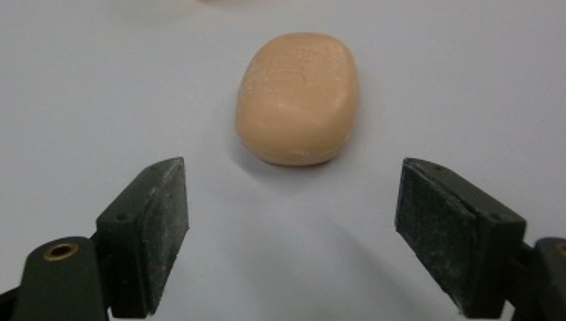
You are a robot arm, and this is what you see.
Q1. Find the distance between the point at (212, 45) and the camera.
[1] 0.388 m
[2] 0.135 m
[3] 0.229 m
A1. 3

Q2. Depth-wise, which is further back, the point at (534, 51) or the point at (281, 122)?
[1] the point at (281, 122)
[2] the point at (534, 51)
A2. 2

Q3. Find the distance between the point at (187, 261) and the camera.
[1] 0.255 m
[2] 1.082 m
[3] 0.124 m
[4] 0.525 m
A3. 3

